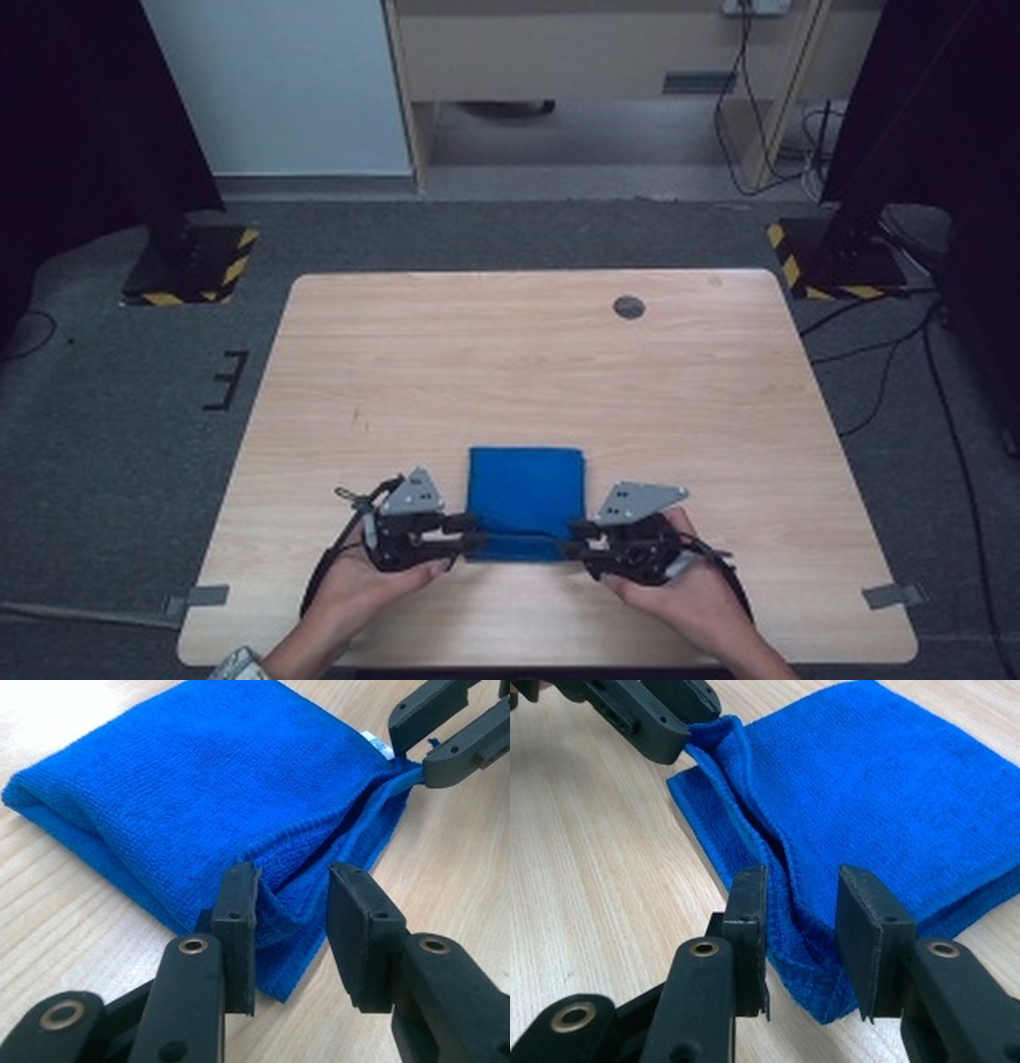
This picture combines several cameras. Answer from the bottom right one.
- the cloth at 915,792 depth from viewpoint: 0.149m
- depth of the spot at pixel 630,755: 0.229m
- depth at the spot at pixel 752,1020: 0.130m
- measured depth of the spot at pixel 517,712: 0.275m
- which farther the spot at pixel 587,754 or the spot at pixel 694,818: the spot at pixel 587,754
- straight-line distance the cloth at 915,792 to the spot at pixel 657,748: 0.112m
